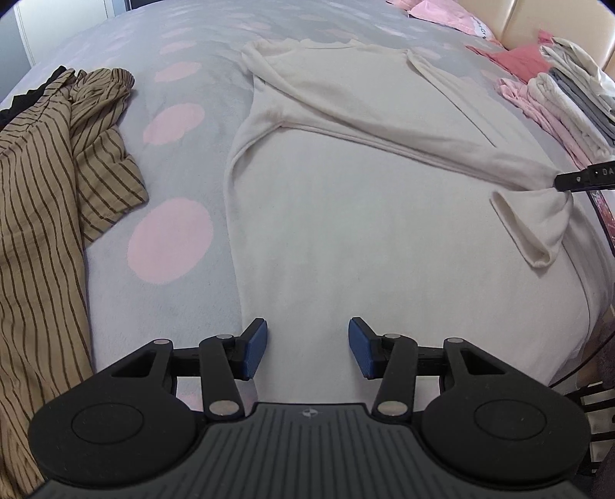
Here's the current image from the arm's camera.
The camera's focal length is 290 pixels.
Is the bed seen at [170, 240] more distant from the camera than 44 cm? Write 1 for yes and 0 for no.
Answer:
0
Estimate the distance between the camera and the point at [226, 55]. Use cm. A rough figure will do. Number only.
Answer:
36
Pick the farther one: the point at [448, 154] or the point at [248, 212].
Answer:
point at [448, 154]
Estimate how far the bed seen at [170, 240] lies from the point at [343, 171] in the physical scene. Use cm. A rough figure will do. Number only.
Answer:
15
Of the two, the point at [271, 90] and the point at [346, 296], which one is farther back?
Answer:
point at [271, 90]
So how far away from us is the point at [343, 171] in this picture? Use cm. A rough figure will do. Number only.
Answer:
24
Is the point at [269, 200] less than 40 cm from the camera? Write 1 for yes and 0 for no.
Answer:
1
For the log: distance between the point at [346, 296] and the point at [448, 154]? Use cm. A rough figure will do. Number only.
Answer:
20
